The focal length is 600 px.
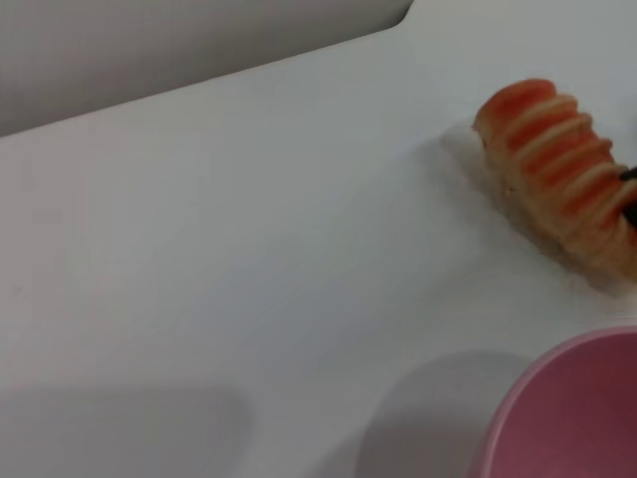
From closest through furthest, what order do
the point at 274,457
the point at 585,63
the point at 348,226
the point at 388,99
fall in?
the point at 274,457 < the point at 348,226 < the point at 388,99 < the point at 585,63

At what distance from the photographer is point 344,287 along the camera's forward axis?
11.52 inches

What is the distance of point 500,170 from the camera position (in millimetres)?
340

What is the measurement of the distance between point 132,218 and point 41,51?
10.3cm

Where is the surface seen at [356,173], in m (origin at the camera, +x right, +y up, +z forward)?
(0.025, 0.038, 0.342)

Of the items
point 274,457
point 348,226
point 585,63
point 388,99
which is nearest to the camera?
point 274,457

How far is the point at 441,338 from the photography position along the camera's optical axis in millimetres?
287

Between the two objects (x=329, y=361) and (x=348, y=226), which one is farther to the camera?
(x=348, y=226)

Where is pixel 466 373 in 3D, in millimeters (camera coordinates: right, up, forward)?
(70, -60, 277)

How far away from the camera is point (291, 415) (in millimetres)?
248

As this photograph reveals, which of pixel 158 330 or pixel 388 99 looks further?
pixel 388 99

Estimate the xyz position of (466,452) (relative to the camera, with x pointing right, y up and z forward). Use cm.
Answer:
(6.4, -8.8, 25.4)

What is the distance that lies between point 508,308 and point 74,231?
21.2 centimetres

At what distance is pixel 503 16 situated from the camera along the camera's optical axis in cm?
48.3

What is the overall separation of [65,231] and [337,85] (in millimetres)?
194

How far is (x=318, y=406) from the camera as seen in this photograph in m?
0.25

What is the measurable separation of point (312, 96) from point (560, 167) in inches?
5.97

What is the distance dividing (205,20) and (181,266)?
165 mm

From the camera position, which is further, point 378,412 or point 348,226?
point 348,226

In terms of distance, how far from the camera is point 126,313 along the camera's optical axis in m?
0.26

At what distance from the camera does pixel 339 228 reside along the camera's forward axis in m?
0.32

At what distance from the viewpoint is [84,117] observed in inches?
12.82
